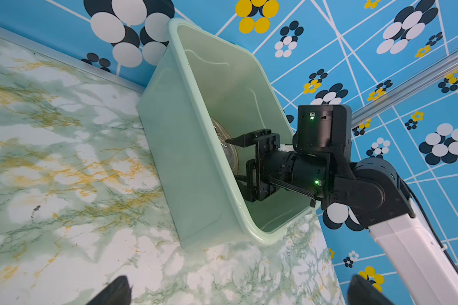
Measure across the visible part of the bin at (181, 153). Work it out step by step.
Physical size ≈ 28.4 cm
Edge pixels: (151, 154), (283, 111)
Size in the image = √((283 - 151)² + (154 - 111)²) = 139 px
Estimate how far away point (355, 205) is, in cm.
28.5
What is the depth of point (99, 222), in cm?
33.5
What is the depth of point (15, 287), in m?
0.252
